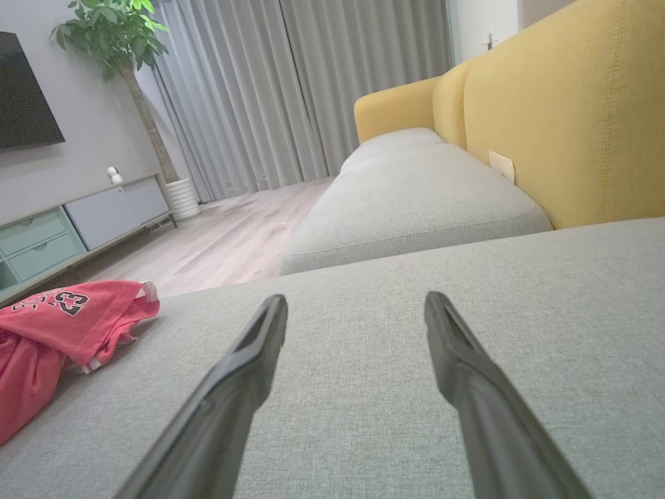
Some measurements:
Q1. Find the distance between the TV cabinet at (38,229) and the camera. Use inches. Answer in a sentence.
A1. Along the camera's viewing axis, the TV cabinet at (38,229) is 79.0 in out.

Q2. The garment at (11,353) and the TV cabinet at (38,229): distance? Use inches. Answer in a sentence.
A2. distance from the garment at (11,353) to the TV cabinet at (38,229) is roughly 86.2 in

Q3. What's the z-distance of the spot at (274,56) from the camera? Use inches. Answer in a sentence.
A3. The depth of the spot at (274,56) is 139.1 in.

